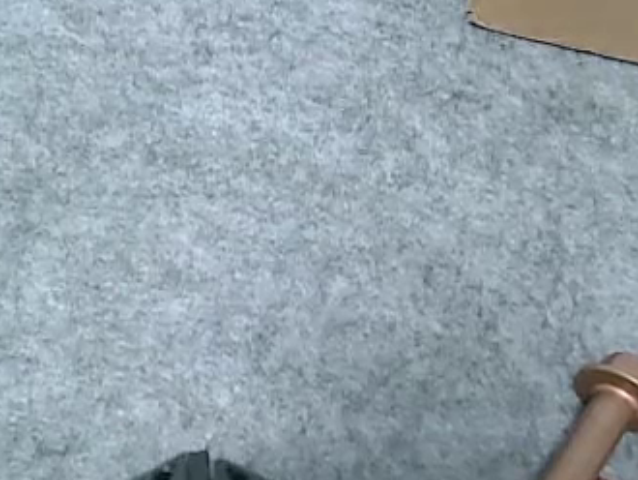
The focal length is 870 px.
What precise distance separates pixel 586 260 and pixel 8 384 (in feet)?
0.48

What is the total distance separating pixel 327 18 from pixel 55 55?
0.08 metres

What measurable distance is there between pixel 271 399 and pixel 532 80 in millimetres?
130

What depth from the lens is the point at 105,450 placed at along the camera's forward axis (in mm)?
176

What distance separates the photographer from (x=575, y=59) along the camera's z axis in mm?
272

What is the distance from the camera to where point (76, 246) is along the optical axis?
0.657 ft

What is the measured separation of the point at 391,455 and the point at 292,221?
6.3cm

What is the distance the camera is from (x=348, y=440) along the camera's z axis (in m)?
0.19

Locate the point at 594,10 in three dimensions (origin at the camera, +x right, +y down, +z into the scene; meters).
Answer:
(0.076, -0.063, 0.258)

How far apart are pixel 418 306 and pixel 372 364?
0.82 inches

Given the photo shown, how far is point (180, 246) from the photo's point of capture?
207 millimetres

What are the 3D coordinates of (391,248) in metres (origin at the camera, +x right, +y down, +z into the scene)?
(0.018, 0.002, 0.220)

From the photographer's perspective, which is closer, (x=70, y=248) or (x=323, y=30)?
(x=70, y=248)

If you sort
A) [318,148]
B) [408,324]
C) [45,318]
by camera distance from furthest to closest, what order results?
1. [318,148]
2. [408,324]
3. [45,318]

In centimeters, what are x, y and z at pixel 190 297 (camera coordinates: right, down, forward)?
(-3.0, 1.3, 20.0)

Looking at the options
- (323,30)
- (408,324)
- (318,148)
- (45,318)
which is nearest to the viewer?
(45,318)

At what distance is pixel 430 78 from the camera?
255 millimetres

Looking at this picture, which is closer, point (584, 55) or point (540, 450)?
point (540, 450)

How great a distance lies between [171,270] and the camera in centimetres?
20.2

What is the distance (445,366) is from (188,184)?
77 mm

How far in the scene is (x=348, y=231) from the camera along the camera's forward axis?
220 mm

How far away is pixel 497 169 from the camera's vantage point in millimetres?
242

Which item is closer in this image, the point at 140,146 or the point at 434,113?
the point at 140,146
